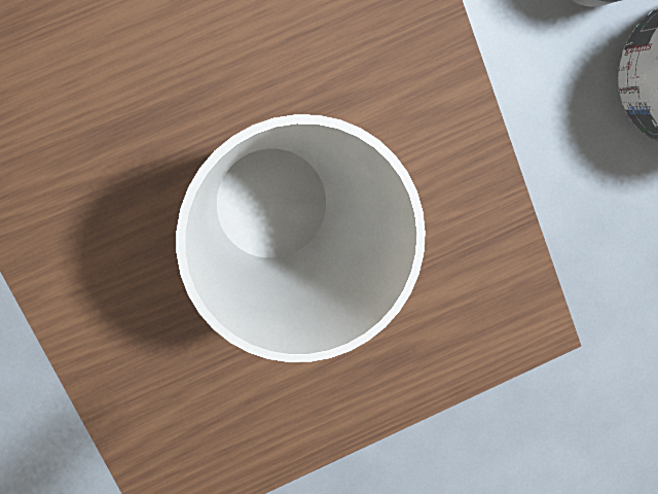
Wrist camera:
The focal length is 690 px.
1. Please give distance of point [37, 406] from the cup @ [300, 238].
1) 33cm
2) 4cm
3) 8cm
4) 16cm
4
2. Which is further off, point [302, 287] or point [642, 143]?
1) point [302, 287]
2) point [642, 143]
2
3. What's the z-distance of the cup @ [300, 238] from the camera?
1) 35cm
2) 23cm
1
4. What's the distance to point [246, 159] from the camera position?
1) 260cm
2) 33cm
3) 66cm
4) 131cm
2
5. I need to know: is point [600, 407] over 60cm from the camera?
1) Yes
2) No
2
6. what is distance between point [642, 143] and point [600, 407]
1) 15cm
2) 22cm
1
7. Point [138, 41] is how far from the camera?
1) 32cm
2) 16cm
1
